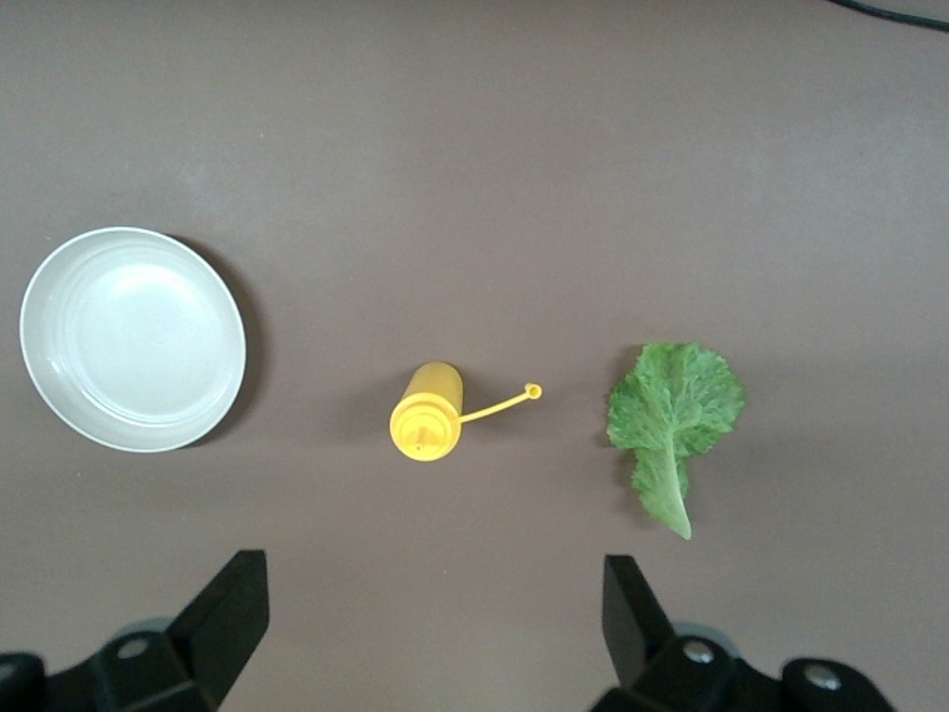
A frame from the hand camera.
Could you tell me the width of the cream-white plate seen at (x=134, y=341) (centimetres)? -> 19.8cm
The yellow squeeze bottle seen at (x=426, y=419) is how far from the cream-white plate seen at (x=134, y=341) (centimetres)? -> 31.7cm
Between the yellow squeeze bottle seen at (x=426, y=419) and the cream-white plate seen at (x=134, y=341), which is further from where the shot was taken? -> the cream-white plate
